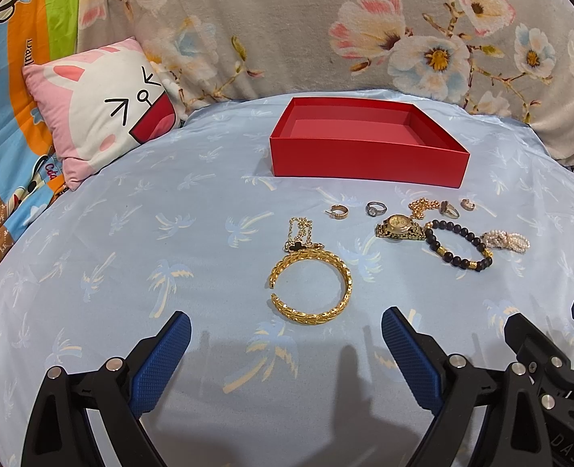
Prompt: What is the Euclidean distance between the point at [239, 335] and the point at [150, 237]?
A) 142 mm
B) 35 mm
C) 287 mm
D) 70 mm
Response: A

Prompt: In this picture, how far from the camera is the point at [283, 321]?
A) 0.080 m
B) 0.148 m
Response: B

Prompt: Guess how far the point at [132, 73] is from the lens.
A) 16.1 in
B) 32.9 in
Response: A

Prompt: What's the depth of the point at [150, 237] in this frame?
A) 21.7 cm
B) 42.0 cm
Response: A

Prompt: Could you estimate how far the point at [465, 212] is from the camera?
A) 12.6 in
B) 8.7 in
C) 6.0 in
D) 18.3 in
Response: B

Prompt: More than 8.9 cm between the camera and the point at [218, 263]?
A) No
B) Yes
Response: B

